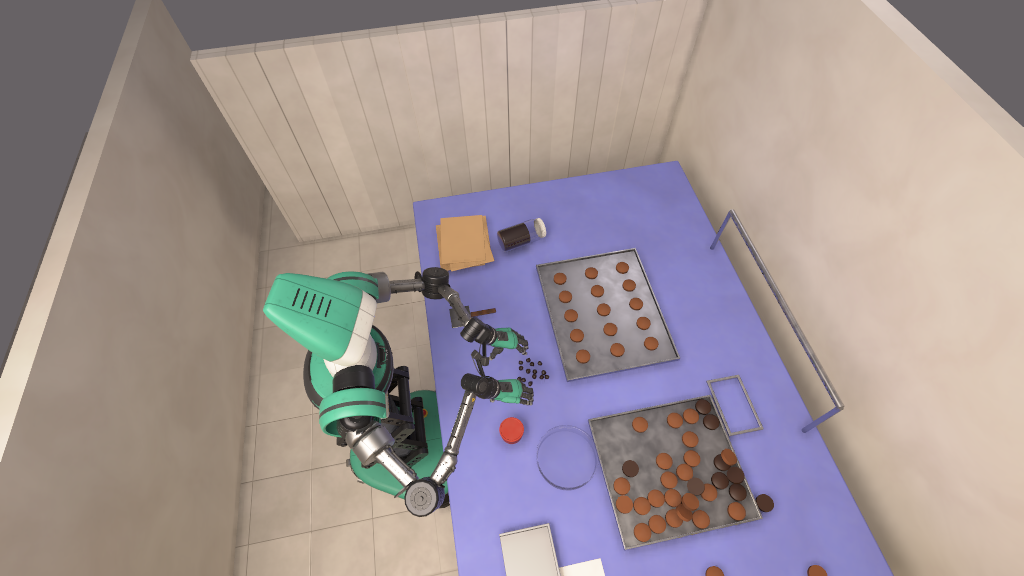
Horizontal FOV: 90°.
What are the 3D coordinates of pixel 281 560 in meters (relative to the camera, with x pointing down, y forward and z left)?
(1.297, 2.441, 1.097)

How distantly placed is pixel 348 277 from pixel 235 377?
1.600 meters

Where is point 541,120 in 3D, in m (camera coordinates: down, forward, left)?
(-0.977, 2.991, -0.172)

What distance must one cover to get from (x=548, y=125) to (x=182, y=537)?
8.818 feet

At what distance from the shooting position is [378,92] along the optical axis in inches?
103.64

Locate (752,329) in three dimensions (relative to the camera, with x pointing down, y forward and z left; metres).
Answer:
(0.181, 2.231, -1.047)

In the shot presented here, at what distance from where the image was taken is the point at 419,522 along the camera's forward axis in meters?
2.520

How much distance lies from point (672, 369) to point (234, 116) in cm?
243.7

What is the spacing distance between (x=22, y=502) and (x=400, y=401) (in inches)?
42.78

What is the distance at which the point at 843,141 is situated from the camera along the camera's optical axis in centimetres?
186.1

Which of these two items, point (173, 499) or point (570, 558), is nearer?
point (570, 558)

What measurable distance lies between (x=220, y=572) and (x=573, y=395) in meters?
1.792

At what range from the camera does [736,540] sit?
1794mm

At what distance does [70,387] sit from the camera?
1.650m

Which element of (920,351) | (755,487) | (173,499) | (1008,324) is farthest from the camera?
(173,499)

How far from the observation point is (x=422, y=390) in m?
2.621

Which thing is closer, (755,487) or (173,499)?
(755,487)

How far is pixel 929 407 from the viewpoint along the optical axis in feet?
5.562

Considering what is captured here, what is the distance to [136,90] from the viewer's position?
7.588ft

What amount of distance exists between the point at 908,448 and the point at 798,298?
0.705m

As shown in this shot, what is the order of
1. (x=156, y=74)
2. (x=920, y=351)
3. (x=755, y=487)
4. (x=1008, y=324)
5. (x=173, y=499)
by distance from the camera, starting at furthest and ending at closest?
1. (x=156, y=74)
2. (x=173, y=499)
3. (x=755, y=487)
4. (x=920, y=351)
5. (x=1008, y=324)

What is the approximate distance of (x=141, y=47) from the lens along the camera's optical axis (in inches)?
95.11

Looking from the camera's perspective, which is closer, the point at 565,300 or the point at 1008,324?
the point at 1008,324
